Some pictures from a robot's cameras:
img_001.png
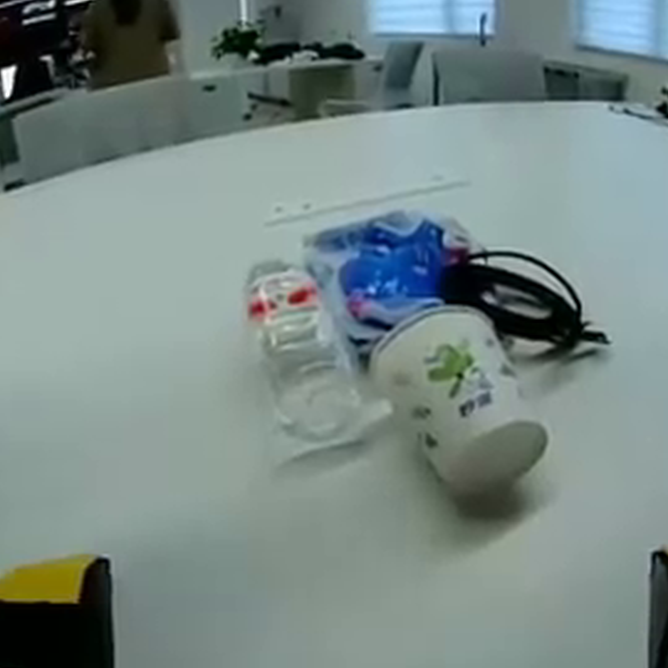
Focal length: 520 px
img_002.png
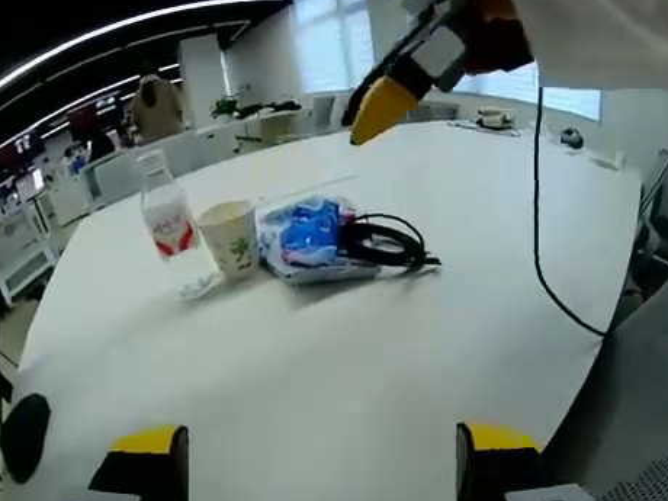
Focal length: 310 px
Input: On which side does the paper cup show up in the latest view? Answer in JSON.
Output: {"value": "left"}
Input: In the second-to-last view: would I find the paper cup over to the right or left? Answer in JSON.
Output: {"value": "right"}
